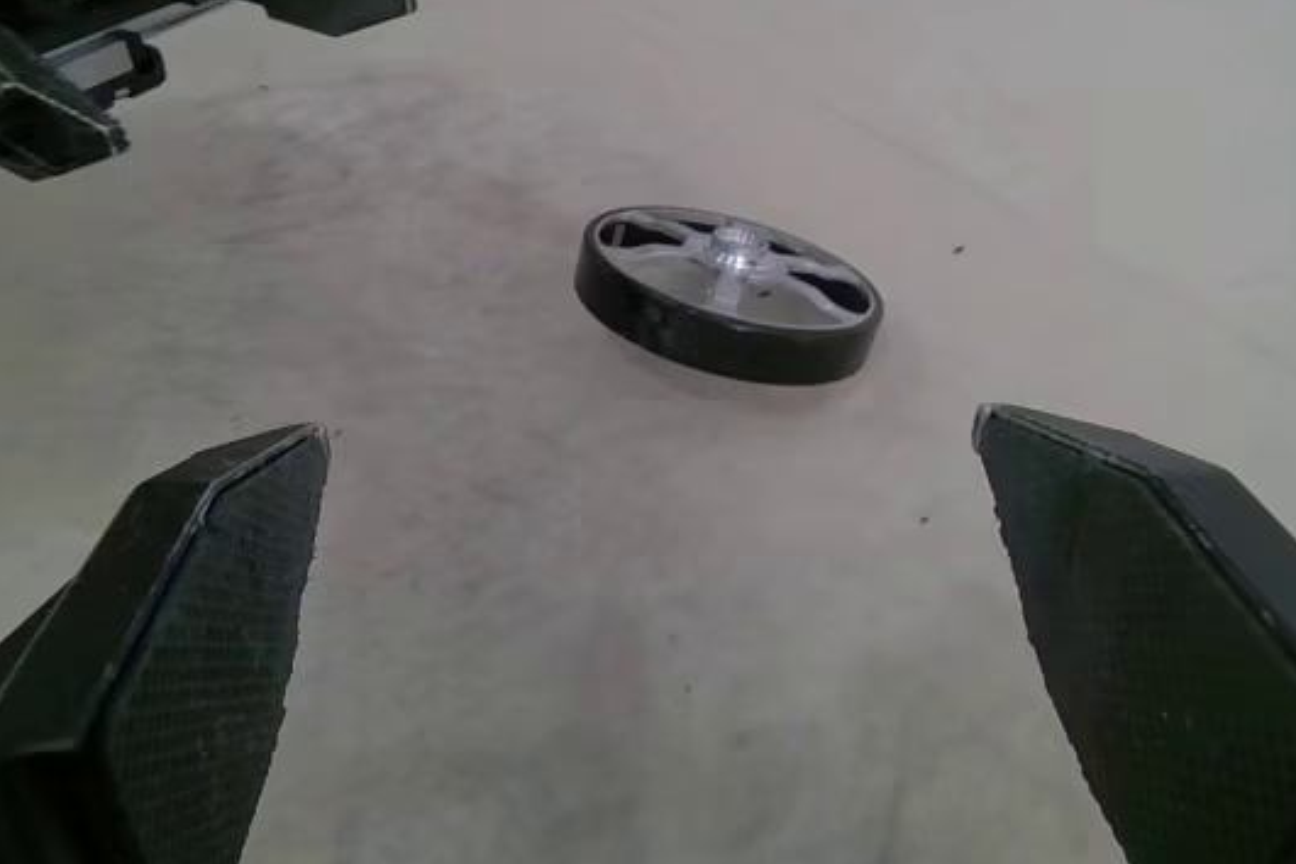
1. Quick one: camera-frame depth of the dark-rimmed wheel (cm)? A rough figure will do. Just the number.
23
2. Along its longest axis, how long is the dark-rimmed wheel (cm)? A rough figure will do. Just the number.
8
